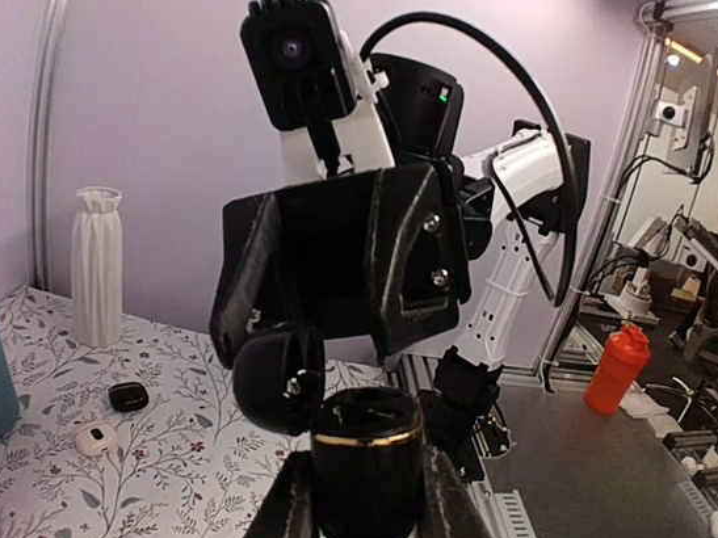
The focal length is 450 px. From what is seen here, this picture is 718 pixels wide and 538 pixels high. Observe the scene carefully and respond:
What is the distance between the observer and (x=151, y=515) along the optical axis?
1.290 feet

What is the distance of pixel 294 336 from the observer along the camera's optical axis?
9.3 centimetres

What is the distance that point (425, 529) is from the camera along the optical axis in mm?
73

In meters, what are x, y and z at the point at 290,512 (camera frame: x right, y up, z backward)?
(-0.013, -0.045, -0.073)

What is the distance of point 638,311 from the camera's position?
1217 millimetres

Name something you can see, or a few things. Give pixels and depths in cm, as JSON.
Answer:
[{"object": "small black pebble-shaped charging case", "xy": [129, 396], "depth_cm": 52.4}, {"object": "white ribbed vase", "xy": [97, 264], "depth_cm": 57.0}]

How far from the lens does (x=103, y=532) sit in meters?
0.351

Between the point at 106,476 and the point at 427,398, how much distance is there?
483 millimetres

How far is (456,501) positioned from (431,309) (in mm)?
92

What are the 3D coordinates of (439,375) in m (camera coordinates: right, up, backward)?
(0.108, -0.145, -0.590)

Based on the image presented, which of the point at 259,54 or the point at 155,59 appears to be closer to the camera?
the point at 259,54

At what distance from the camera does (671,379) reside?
2527 mm

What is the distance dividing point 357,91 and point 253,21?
5.6cm

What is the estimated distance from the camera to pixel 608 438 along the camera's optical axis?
675mm

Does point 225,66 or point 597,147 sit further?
point 597,147

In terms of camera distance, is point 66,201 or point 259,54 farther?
point 66,201

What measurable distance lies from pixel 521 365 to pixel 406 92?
2.470 ft

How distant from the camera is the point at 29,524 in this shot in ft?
1.050
